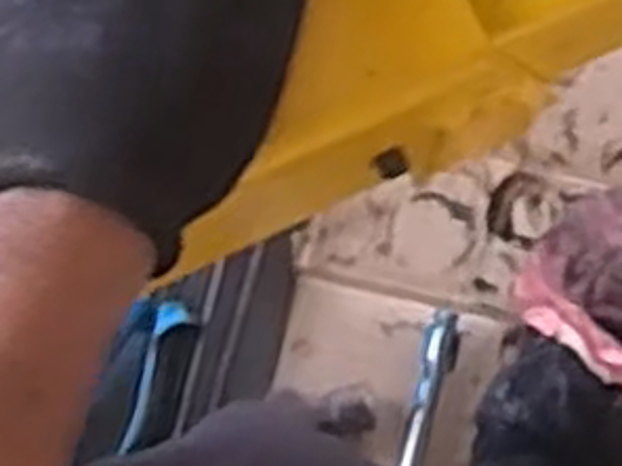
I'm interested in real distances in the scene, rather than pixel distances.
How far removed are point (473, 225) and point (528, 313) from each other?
0.223 ft

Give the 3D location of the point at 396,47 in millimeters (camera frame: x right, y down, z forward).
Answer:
(29, -64, 501)

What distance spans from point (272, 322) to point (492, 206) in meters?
0.16

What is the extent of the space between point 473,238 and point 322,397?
0.478 feet

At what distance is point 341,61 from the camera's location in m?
0.50

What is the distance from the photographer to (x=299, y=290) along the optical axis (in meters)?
0.92

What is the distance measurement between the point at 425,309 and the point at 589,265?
0.11 meters

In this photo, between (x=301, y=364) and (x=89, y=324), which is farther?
(x=301, y=364)

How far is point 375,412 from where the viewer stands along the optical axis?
885 mm

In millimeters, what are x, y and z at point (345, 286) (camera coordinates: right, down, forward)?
(22, 34, 930)

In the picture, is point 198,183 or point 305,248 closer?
point 198,183

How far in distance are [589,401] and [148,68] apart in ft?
1.57

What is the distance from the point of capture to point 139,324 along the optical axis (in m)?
0.90

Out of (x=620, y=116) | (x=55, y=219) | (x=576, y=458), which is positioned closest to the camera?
(x=55, y=219)

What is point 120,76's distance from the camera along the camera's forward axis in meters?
0.44

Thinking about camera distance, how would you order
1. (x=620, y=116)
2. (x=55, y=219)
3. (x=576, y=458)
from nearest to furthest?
1. (x=55, y=219)
2. (x=576, y=458)
3. (x=620, y=116)

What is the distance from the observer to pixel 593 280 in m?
0.91

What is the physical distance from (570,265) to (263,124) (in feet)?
1.57

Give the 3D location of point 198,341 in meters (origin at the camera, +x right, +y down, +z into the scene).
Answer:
(-0.069, 0.066, 0.901)

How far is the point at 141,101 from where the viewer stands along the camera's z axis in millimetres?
437

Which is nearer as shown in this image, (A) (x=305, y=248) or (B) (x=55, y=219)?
(B) (x=55, y=219)

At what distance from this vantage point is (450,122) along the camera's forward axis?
53.2cm

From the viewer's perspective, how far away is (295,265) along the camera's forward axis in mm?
924
